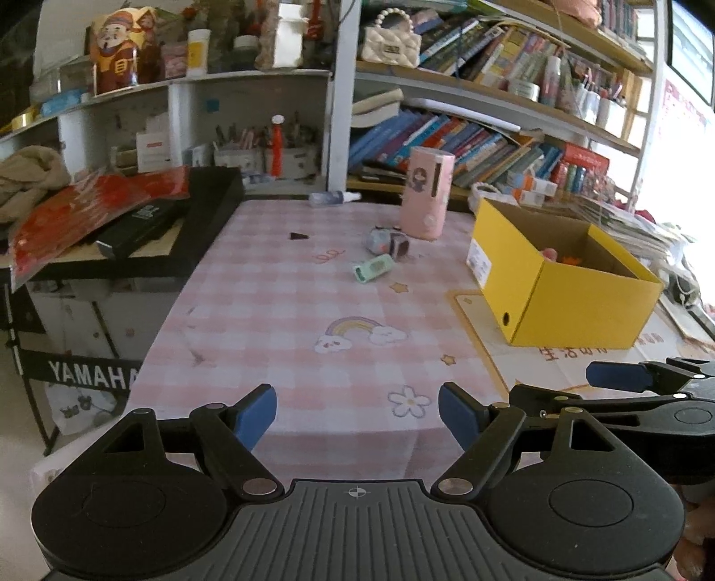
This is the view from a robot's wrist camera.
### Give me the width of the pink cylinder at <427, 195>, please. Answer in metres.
Around 0.085 metres.

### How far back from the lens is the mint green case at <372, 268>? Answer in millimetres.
Around 466 millimetres.

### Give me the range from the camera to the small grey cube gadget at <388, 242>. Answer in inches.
Around 20.3 inches.

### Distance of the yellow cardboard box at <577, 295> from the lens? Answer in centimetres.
Around 33.5 centimetres.

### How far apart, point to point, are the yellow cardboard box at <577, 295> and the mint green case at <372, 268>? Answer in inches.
Around 10.9 inches.

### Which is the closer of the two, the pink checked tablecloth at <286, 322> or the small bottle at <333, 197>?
The pink checked tablecloth.

